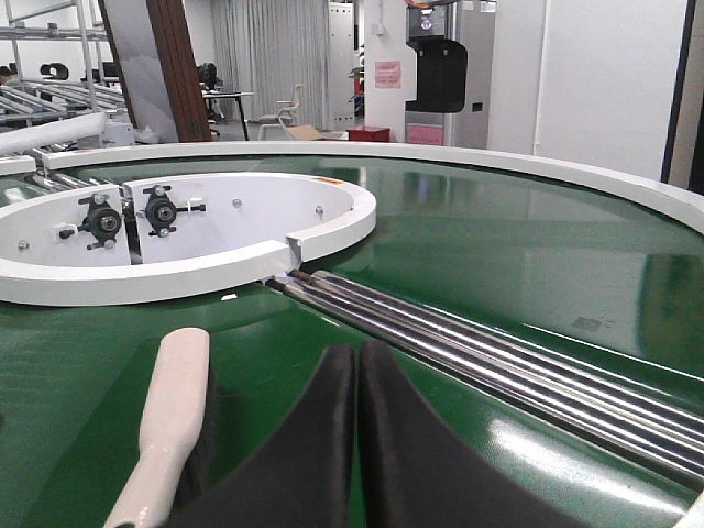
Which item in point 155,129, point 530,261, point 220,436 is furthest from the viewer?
point 155,129

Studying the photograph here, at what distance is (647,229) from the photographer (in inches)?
33.67

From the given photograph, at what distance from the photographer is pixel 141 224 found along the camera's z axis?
1093 mm

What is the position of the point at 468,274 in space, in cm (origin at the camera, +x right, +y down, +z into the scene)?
(14.8, 3.8, 69.9)

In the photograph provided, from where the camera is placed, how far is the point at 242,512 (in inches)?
2.63

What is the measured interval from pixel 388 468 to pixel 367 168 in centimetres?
136.9

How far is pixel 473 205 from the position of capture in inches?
40.71

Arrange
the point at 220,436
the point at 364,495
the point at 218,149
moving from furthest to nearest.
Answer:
the point at 218,149 > the point at 220,436 > the point at 364,495

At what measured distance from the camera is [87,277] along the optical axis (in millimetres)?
601

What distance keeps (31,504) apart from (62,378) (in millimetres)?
152

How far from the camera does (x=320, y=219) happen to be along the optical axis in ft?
3.56

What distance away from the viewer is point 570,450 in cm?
38.3

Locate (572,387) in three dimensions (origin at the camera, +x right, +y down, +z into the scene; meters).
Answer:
(0.182, 0.119, 0.454)

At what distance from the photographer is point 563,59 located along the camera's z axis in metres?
3.29

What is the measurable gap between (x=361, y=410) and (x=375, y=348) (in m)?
0.02

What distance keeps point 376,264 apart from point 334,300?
0.438 ft

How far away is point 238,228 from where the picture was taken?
1.16 m

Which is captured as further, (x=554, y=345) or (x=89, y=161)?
(x=89, y=161)

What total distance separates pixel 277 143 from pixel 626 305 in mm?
1295

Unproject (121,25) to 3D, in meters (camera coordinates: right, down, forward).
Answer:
(-0.882, -0.835, 2.086)

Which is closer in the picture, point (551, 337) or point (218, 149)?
point (551, 337)

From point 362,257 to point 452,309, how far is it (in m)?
0.20
